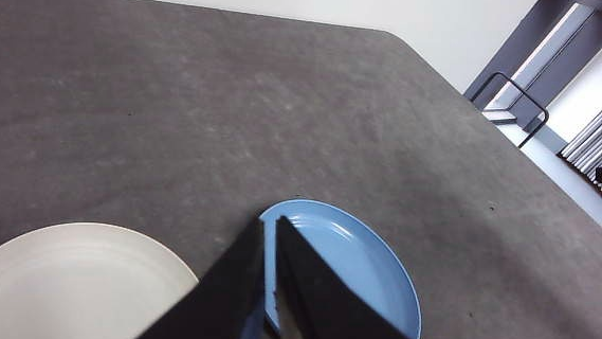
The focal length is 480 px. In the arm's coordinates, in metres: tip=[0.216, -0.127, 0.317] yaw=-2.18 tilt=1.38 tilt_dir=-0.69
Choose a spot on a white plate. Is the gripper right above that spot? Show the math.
White plate: at (57, 291)
Going straight down, the gripper lands: below the picture
Offset right in the picture ≈ -0.072 m
Offset up in the picture ≈ 0.168 m
Picture right, in the arm's axes = (cos(yaw), sin(yaw)) = (cos(-2.18), sin(-2.18)) = (-0.572, -0.820)
Picture up, in the arm's axes = (-sin(yaw), cos(yaw)) = (0.820, -0.572)
Move = offset right * picture right + offset up * picture up = -0.072 * (-0.572, -0.820) + 0.168 * (0.820, -0.572) = (0.179, -0.037) m
New position = tip + move = (0.216, -0.127) + (0.179, -0.037) = (0.395, -0.164) m
Length of the move = sqrt(0.179^2 + (-0.037)^2) = 0.183 m
Lined up (within 0.02 m)? 0.183 >= 0.02, so no
